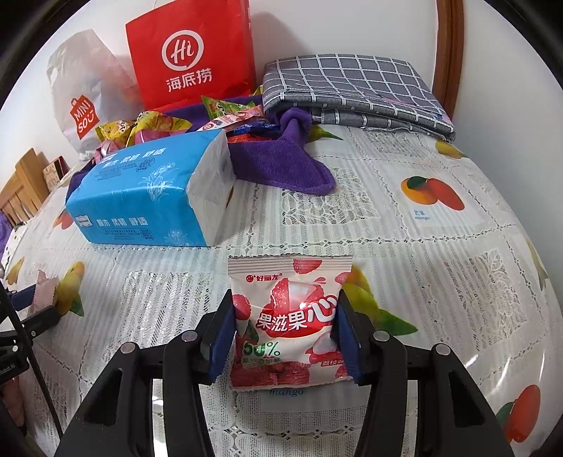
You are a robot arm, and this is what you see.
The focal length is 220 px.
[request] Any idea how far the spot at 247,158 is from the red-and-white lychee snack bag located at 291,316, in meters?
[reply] approx 0.147 m
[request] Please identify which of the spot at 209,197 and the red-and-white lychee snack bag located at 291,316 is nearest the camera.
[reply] The red-and-white lychee snack bag located at 291,316, I think.
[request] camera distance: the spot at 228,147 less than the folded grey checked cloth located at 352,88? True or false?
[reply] True
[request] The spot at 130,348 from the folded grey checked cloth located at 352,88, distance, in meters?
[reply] My estimate is 0.413 m.
